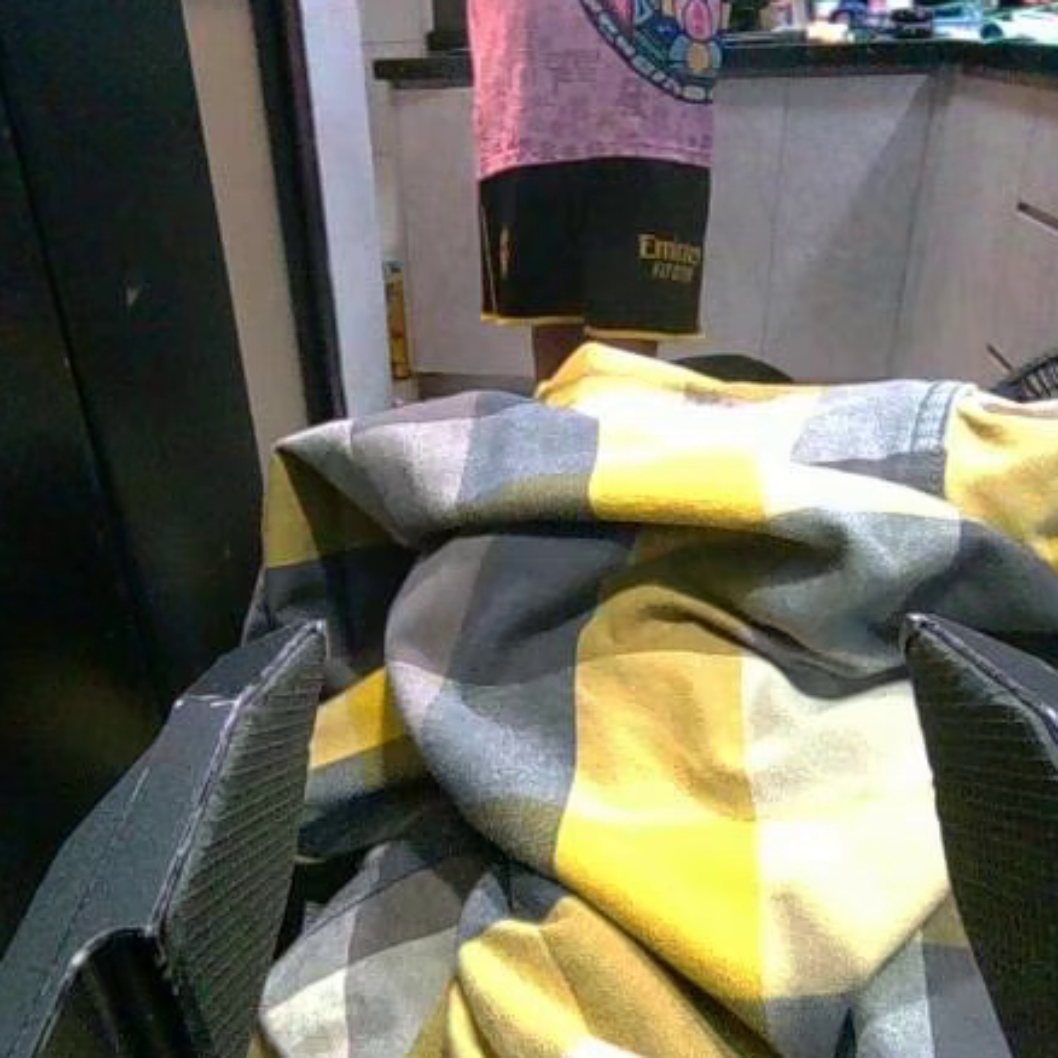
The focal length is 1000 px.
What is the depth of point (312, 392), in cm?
109.8
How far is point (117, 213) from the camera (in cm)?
26.9
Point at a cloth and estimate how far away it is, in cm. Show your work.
Location: (595, 61)
Endpoints: (473, 67), (722, 54)
Size in pixels = √((722 - 473)² + (67 - 54)²) = 249 px
True size ≈ 29.9 cm
Distance = focal length · true size / size in pixels = 1000 · 29.9 / 249 = 120.1 cm
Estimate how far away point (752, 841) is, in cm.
16.7
